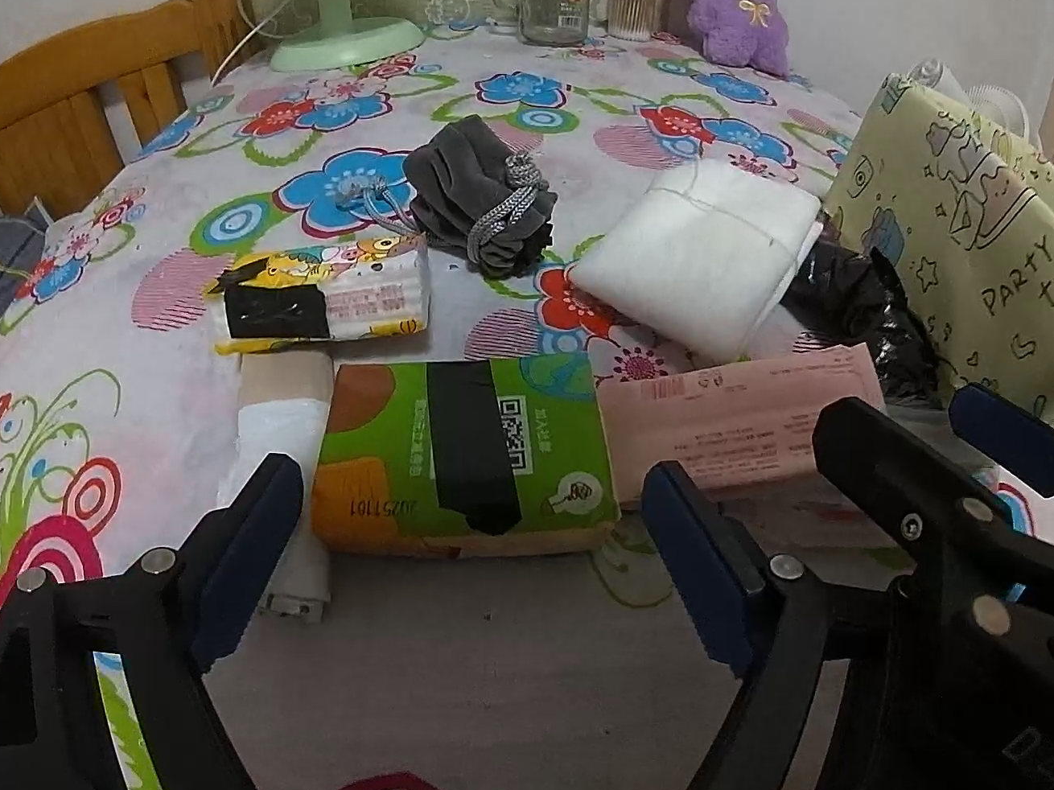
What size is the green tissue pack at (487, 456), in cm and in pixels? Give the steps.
Physical size ≈ 7.0 cm
Edges: (318, 465), (607, 451)
Apparent size = √((607 − 318)² + (465 − 451)²) = 289 px
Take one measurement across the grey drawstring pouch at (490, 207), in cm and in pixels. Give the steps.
Physical size ≈ 6.2 cm
Edges: (414, 150), (544, 248)
Apparent size = √((544 − 414)² + (248 − 150)²) = 163 px
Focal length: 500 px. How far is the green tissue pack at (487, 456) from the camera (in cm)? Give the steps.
Distance from the camera = focal length × physical size / apparent size = 500 × 7.0 / 289 = 12.1 cm
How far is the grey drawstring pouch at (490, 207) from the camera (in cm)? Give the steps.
Distance from the camera = focal length × physical size / apparent size = 500 × 6.2 / 163 = 19.0 cm
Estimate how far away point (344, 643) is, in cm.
10.4
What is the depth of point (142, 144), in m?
0.615
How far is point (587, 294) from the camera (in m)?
0.190
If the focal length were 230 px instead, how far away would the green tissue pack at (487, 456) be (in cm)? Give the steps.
Distance from the camera = focal length × physical size / apparent size = 230 × 7.0 / 289 = 5.6 cm
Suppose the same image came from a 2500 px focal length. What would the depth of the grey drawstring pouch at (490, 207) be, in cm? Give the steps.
Distance from the camera = focal length × physical size / apparent size = 2500 × 6.2 / 163 = 95.1 cm
